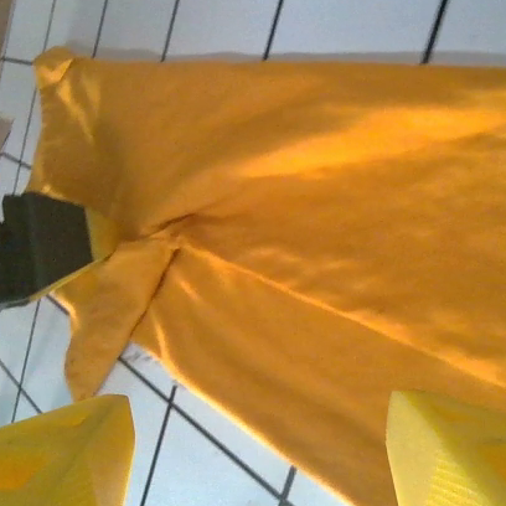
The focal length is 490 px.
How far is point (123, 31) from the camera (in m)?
0.39
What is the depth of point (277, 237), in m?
0.27
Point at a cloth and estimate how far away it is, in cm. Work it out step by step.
Pixel: (339, 235)
Edge pixels: (331, 488), (347, 65)
Span in the image = sqrt((347 - 331)**2 + (488 - 65)**2) = 423 px
Actual span ~ 20.6 cm
Distance = focal length * actual span / span in the image = 490 * 20.6 / 423 = 23.9 cm
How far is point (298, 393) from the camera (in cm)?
25.3
